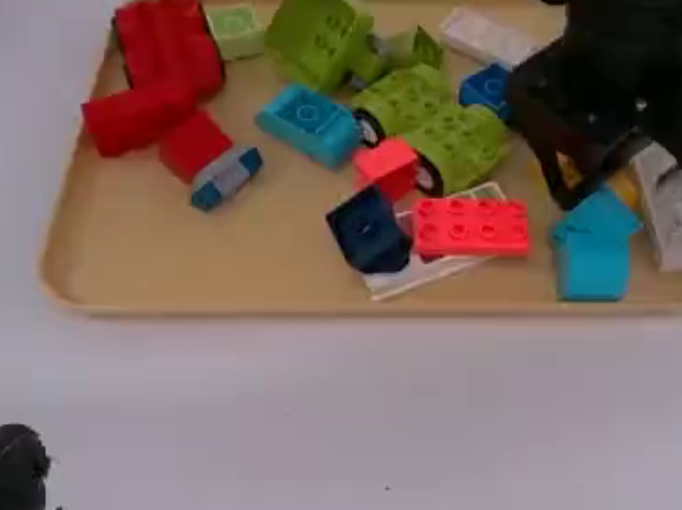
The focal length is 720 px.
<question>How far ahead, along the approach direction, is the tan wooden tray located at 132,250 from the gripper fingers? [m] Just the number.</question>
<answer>0.278</answer>
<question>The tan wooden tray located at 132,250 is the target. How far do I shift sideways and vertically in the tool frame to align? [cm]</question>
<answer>14.3 left and 12.8 down</answer>
